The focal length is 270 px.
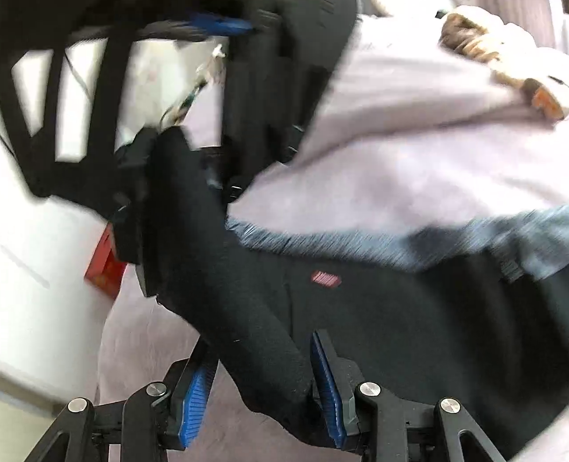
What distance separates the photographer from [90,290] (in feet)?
3.247

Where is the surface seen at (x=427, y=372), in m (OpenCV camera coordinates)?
(0.105, 0.096, 0.157)

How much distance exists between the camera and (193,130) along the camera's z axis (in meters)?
0.619

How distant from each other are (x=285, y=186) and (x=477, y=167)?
30.0 centimetres

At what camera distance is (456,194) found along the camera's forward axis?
0.993 ft

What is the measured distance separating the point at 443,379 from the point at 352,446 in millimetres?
140

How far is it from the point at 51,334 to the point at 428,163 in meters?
1.225

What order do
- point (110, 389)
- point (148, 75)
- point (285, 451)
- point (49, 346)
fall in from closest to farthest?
point (285, 451), point (110, 389), point (49, 346), point (148, 75)

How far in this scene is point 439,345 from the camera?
17.5cm

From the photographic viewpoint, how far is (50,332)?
2.263 feet

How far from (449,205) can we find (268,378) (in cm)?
30.9

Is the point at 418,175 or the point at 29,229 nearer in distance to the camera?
the point at 418,175

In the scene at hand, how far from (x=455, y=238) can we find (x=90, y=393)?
1287 mm

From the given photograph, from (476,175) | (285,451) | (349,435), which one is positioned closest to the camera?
(349,435)

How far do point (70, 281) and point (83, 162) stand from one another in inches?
46.55

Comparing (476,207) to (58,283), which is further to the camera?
(58,283)

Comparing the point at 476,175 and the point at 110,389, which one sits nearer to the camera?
the point at 110,389

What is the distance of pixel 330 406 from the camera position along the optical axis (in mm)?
73

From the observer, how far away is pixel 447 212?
11.42 inches

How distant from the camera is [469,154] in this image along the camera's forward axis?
35.3 cm

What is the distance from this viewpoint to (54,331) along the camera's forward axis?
713 mm

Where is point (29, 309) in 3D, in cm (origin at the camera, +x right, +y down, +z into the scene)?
(-90.6, 24.6, 62.5)

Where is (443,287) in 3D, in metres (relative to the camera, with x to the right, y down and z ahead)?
(0.148, 0.047, 0.218)
